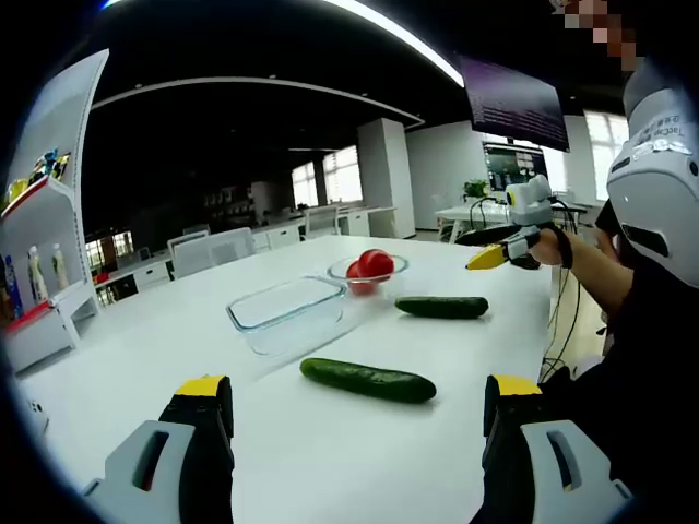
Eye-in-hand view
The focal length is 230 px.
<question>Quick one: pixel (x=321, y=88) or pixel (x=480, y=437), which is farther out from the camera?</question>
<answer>Pixel (x=321, y=88) is the more distant one.</answer>
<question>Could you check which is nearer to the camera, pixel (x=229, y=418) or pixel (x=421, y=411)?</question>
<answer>It looks like pixel (x=229, y=418) is nearer.</answer>
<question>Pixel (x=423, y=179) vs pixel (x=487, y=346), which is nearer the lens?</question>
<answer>Pixel (x=487, y=346) is closer to the camera.</answer>
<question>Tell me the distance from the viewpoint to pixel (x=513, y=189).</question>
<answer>Depth: 28.5 cm.</answer>
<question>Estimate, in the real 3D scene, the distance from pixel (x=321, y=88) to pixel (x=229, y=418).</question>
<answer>357.8 cm or so.</answer>
